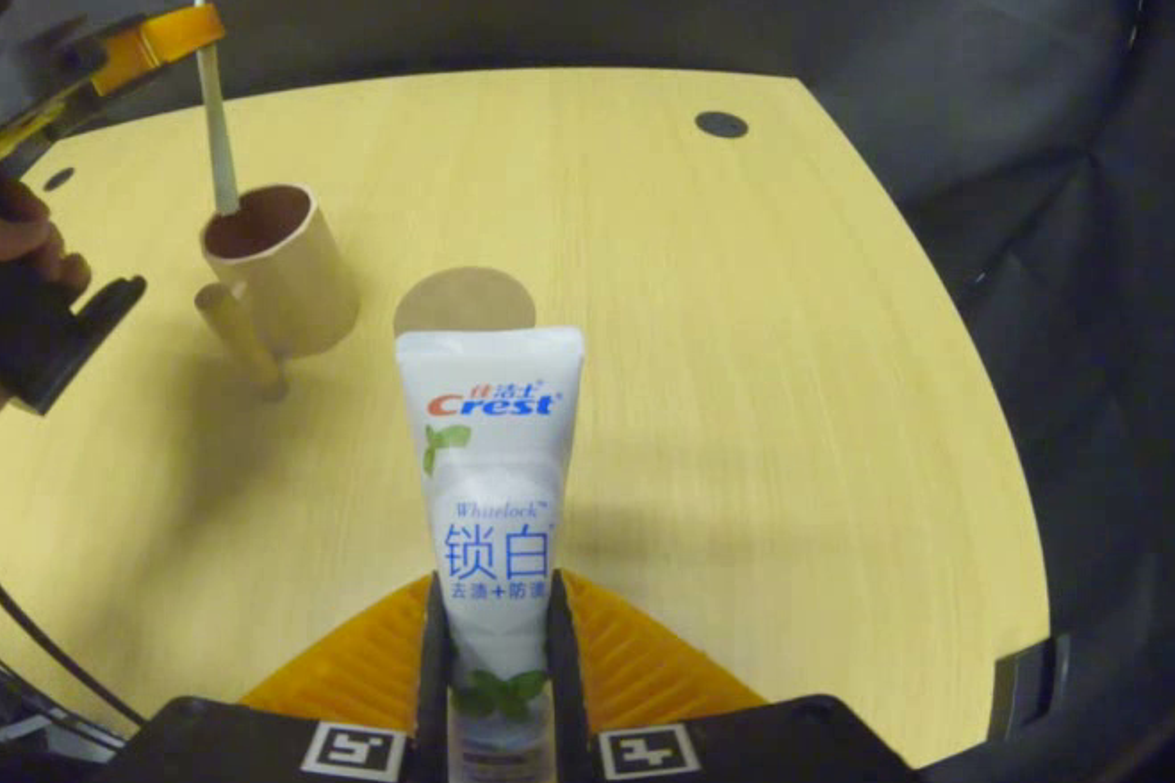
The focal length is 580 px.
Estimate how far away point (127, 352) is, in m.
0.36
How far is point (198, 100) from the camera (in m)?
0.64
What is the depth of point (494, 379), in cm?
13.7
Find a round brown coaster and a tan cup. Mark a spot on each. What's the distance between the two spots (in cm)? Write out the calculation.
Round brown coaster: pixel (464, 298), depth ≈ 37.8 cm
Tan cup: pixel (284, 271), depth ≈ 29.9 cm
Gap across the image ≈ 9.5 cm
Depth gap = 37.8 − 29.9 = 7.9 cm
Distance = √(gap across the image² + depth gap²) = √(9.5² + 7.9²) = 12.4 cm
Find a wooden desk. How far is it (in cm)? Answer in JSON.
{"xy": [756, 382], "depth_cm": 32.3}
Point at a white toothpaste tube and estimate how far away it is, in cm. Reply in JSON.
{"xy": [491, 471], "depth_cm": 12.8}
